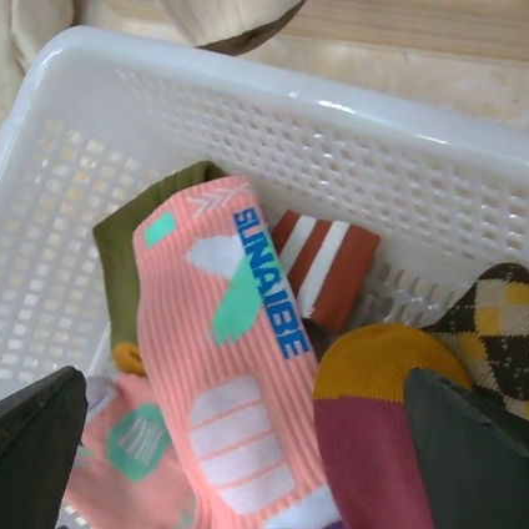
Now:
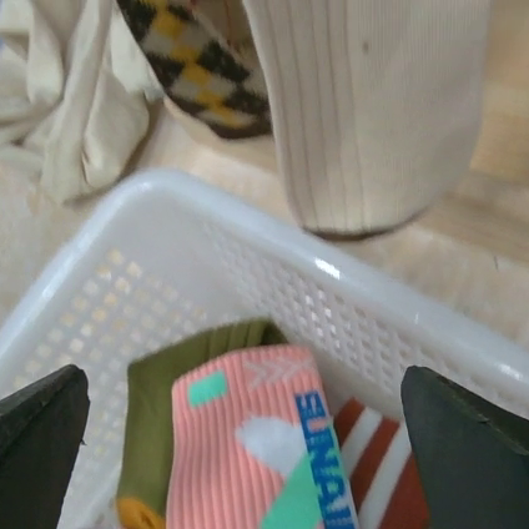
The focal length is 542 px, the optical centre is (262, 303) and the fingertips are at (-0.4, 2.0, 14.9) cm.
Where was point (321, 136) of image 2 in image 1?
out of view
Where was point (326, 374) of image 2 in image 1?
[263, 195]
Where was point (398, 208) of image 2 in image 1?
[274, 4]
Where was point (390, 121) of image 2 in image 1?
out of view
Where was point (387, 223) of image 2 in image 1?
[265, 19]
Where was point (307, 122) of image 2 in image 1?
out of view
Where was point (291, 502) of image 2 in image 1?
[236, 297]
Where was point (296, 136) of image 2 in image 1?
out of view
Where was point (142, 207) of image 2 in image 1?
[63, 71]
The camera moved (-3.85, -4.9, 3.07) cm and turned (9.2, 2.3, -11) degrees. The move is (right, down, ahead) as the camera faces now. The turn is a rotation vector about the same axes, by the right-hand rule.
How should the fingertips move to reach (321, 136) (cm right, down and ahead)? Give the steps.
Same point in image 1: out of view, so can't triangulate
Depth ≈ 18.0 cm
Right of the camera = (x − centre x) × depth ÷ focal length = (321 − 262) × 18.0 ÷ 542 = 2.0 cm
Down from the camera = (y − centre y) × depth ÷ focal length = (136 − 303) × 18.0 ÷ 542 = -5.5 cm
Offset = (right, down, depth) − fingertips = (2.0, -5.5, 18.0) − (-0.4, 2.0, 14.9) = (2.4, -7.5, 3.1) cm
Would the fingertips close on that exact spot? no
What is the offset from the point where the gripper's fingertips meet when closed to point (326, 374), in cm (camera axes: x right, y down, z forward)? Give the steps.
Same point in image 1: (263, 195)
Lens distortion: small
Without the rotation = (263, 195) rotated by (-9.2, -2.3, 11) degrees = (253, 283)
Parallax in y = 283 − 374 = -91 px
Pixels from centre = 283 − 303 = -20 px
Depth = (focal length × move down − pixels from centre × move ahead) ÷ parallax = (542 × (-4.9) − (-20) × 3.07) ÷ (-91) = (-2655.8 − (-61.4)) ÷ (-91) = -2594.4 ÷ (-91) = 28.5 cm
Right of the camera = (x − centre x) × depth ÷ focal length = (326 − 262) × 28.5 ÷ 542 = 3.4 cm
Down from the camera = (y − centre y) × depth ÷ focal length = (374 − 303) × 28.5 ÷ 542 = 3.7 cm
Offset = (right, down, depth) − fingertips = (3.4, 3.7, 28.5) − (-0.4, 2.0, 14.9) = (3.8, 1.7, 13.6) cm
Would the fingertips close on that exact spot? no
